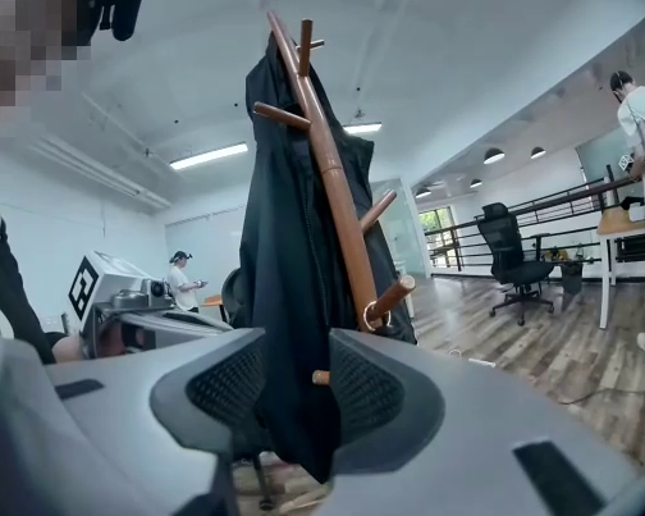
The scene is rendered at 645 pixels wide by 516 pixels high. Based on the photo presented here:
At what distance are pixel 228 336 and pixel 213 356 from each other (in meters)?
0.03

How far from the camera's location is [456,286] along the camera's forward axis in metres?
3.14

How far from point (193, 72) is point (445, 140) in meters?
4.19

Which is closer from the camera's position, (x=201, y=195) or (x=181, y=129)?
(x=181, y=129)

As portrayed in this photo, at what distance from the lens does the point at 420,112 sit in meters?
3.05

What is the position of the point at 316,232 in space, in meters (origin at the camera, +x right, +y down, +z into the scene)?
(-0.008, -0.036, 0.269)

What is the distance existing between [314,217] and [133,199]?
176.64 inches

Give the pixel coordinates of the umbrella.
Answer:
[302,433]

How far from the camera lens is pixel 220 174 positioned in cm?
351.5

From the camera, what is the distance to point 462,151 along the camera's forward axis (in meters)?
2.70

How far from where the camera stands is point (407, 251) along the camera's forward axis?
410.1 cm

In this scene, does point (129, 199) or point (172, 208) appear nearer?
point (129, 199)

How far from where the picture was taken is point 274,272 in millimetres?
272

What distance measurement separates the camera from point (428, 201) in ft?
13.96

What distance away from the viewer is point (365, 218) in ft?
0.87

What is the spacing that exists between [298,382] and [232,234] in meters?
3.74

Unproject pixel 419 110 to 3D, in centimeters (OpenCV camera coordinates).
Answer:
(199.8, -283.0, 305.8)

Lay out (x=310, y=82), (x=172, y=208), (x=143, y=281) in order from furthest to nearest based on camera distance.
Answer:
(x=172, y=208)
(x=310, y=82)
(x=143, y=281)
